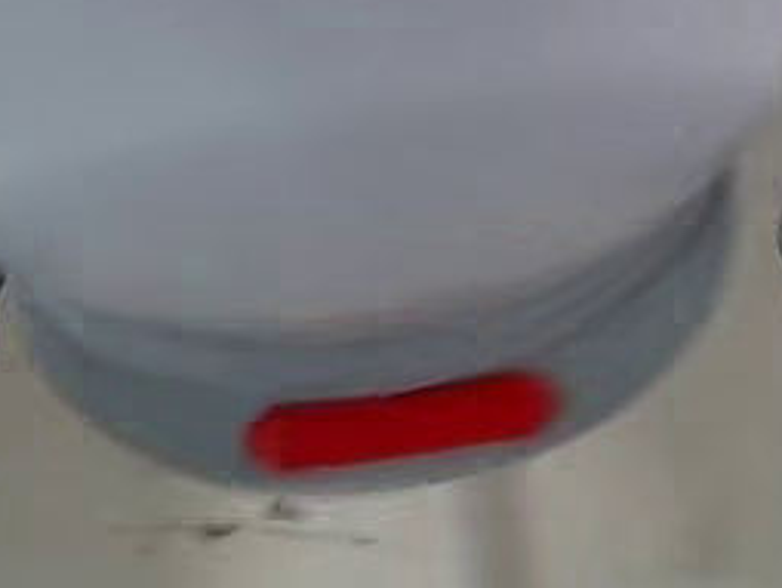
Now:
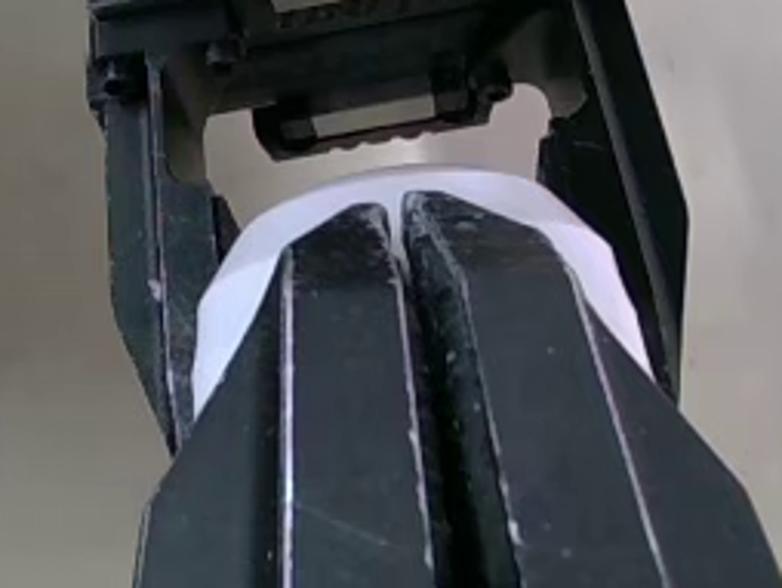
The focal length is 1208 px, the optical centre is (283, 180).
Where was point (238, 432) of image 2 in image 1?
on the gripper
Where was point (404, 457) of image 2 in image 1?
on the gripper
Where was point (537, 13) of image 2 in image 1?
out of view
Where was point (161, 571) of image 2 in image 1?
on the gripper
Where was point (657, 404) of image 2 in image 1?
on the gripper
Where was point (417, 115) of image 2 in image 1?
out of view
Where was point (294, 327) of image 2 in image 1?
on the gripper
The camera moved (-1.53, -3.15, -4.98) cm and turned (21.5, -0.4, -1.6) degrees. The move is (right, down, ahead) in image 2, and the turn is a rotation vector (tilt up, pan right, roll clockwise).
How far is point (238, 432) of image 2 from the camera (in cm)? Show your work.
In image 1: it moves with the camera, so can't triangulate
Depth: about 6.7 cm
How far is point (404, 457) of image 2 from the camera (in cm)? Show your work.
In image 1: it moves with the camera, so can't triangulate
Depth: about 6.4 cm
